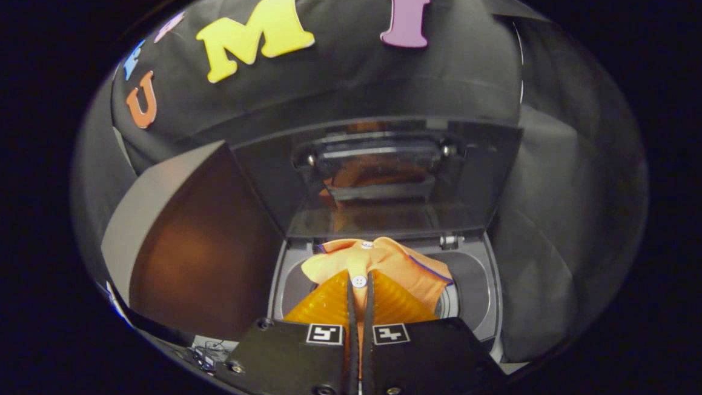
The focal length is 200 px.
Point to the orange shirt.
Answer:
[394, 264]

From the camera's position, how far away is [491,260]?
0.24 m

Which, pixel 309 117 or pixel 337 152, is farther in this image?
pixel 309 117

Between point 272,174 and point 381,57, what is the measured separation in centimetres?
48.3

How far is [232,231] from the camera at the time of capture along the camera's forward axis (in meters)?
0.27

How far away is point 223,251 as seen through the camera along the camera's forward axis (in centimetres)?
24.2

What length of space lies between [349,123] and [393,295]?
0.18m

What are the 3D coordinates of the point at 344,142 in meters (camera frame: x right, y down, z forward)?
(-0.007, -0.067, 0.202)

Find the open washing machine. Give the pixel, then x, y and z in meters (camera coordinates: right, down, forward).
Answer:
[484, 288], at (0.212, 0.173, 0.225)

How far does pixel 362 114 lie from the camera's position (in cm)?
56.2

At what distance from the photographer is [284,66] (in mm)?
407

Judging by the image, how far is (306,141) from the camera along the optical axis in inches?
8.15

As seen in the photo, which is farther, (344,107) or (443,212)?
(344,107)

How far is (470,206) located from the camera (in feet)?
0.81

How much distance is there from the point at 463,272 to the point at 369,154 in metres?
0.27

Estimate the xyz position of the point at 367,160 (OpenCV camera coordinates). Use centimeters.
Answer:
(1.8, -4.8, 21.5)

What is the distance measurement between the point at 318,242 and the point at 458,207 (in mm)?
248

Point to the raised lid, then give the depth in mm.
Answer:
[388, 179], 231 mm

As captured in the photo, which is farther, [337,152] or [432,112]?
[432,112]

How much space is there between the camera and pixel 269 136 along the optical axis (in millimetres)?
208
